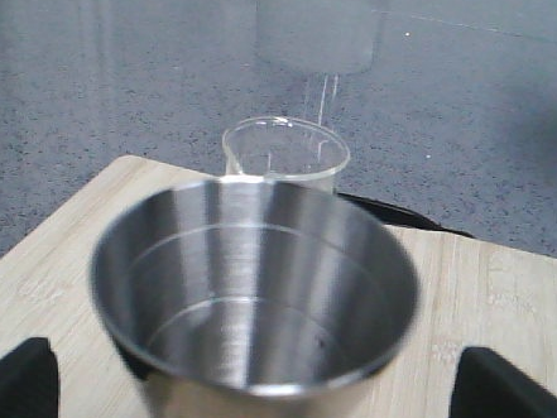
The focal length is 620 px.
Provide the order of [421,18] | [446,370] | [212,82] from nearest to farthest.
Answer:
[446,370]
[212,82]
[421,18]

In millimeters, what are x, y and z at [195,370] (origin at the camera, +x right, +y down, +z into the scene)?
(-16, 30, 117)

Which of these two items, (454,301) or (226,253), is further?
(454,301)

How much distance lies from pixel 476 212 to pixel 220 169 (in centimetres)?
15.3

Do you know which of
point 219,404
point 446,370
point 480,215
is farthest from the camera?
point 480,215

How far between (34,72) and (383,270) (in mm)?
438

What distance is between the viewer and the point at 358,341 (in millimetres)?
107

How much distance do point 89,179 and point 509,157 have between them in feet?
0.917

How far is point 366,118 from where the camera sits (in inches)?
18.40

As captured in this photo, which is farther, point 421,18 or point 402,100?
point 421,18

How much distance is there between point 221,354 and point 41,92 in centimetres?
37.9

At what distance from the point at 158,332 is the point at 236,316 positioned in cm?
1.6

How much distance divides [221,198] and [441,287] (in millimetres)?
190

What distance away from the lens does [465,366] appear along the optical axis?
0.365ft

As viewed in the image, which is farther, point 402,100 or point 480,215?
point 402,100

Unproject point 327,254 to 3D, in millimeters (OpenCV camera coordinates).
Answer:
(9, 8, 110)

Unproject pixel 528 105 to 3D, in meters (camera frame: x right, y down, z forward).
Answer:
(0.205, -0.085, 0.521)

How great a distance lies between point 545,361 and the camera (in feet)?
0.801

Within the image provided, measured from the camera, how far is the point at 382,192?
0.377 meters

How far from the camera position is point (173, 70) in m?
0.507

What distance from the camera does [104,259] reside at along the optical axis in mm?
94

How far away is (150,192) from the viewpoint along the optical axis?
316 millimetres

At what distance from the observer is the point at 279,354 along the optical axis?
0.119 meters
